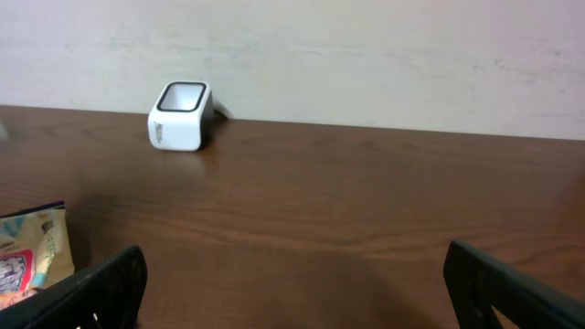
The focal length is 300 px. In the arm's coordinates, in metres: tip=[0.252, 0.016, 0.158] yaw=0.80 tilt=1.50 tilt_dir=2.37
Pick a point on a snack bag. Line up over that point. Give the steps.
Snack bag: pixel (35, 251)
Going straight down, the gripper lands: below the picture
Gap right in the picture ~ -0.233 m
Gap up in the picture ~ 0.126 m
Picture right, in the arm's axes = (cos(yaw), sin(yaw)) = (cos(0.80), sin(0.80)) = (0.697, 0.717)
Picture up, in the arm's axes = (-sin(yaw), cos(yaw)) = (-0.717, 0.697)
Move = gap right * picture right + gap up * picture up = -0.233 * (0.697, 0.717) + 0.126 * (-0.717, 0.697) = (-0.253, -0.079) m
Goal = tip + move = (0.252, 0.016) + (-0.253, -0.079) = (-0.001, -0.063) m
Distance to move = sqrt((-0.253)**2 + (-0.079)**2) = 0.265 m
Lined up already (within 0.02 m)? 0.265 >= 0.02, so no
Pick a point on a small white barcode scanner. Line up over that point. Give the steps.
Small white barcode scanner: pixel (181, 113)
Going straight down, the gripper lands: below the picture
Gap right in the picture ~ -0.178 m
Gap up in the picture ~ 0.387 m
Picture right, in the arm's axes = (cos(yaw), sin(yaw)) = (cos(0.80), sin(0.80)) = (0.697, 0.717)
Picture up, in the arm's axes = (-sin(yaw), cos(yaw)) = (-0.717, 0.697)
Move = gap right * picture right + gap up * picture up = -0.178 * (0.697, 0.717) + 0.387 * (-0.717, 0.697) = (-0.402, 0.142) m
Goal = tip + move = (0.252, 0.016) + (-0.402, 0.142) = (-0.150, 0.158) m
Distance to move = sqrt((-0.402)**2 + 0.142**2) = 0.426 m
Lined up already (within 0.02 m)? 0.426 >= 0.02, so no
